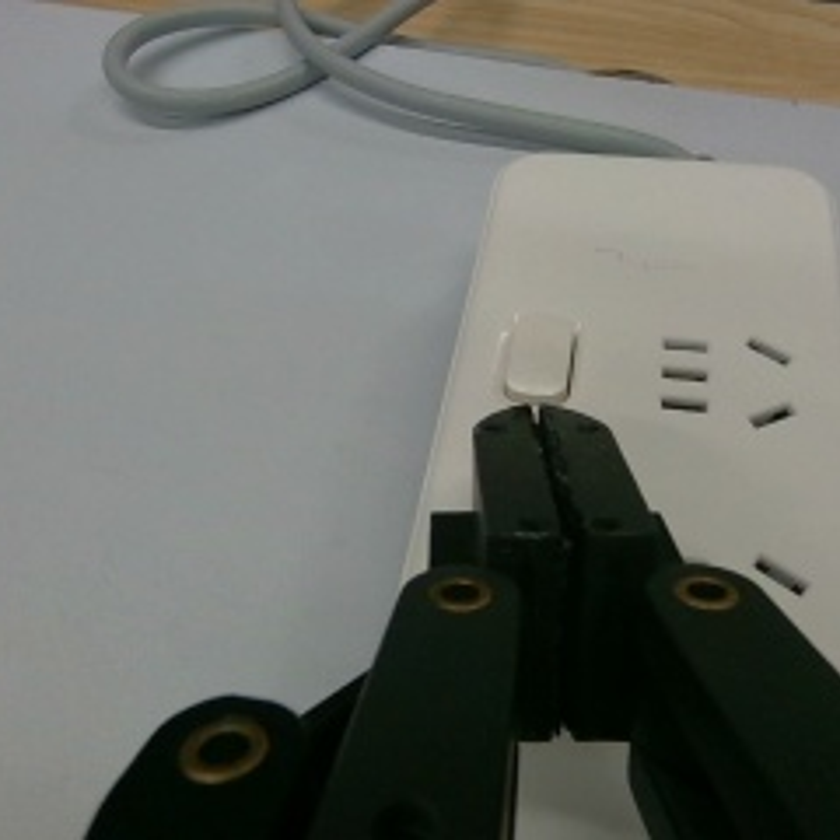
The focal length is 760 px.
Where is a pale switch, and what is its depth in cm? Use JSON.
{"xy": [540, 355], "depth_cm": 13.3}
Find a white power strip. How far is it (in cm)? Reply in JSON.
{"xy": [708, 439], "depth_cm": 12.3}
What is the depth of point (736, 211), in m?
0.153
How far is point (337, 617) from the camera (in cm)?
13.9
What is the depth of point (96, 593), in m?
0.145
